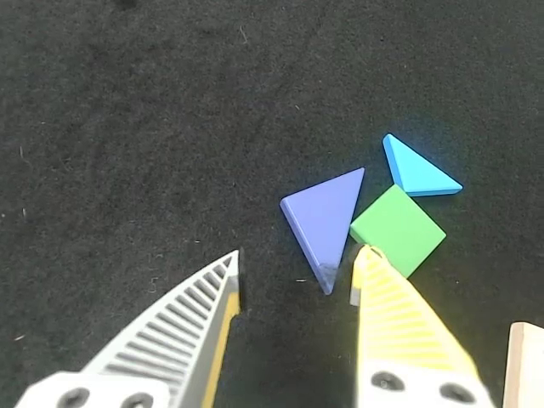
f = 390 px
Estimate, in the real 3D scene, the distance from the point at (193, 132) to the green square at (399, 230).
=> Around 11.1 centimetres.
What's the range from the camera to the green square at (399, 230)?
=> 18.2 centimetres from the camera.
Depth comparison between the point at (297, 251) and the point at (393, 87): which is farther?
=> It's the point at (393, 87).
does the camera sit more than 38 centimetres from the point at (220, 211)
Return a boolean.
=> False
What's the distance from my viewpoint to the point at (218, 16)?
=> The camera is 22.4 centimetres from the point at (218, 16).
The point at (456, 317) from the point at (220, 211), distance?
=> That's roughly 12.1 centimetres.
